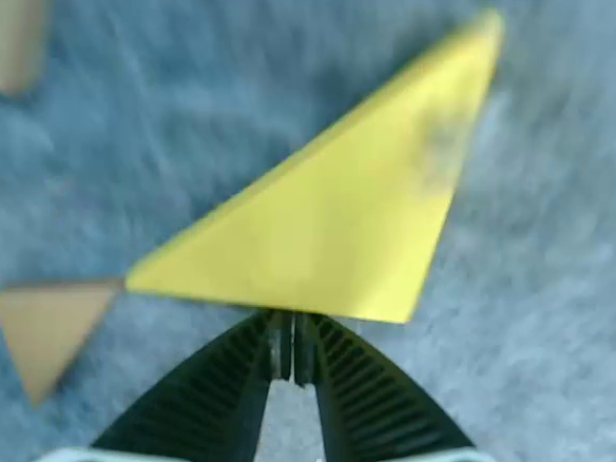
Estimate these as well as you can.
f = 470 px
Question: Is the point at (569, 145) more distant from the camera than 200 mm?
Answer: No

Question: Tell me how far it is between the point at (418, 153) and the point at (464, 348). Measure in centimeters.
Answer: 5.6

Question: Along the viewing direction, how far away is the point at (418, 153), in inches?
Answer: 3.7

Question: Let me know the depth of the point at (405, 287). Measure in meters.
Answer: 0.110

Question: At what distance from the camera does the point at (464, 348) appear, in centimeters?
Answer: 12.2

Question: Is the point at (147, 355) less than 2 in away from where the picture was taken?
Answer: No

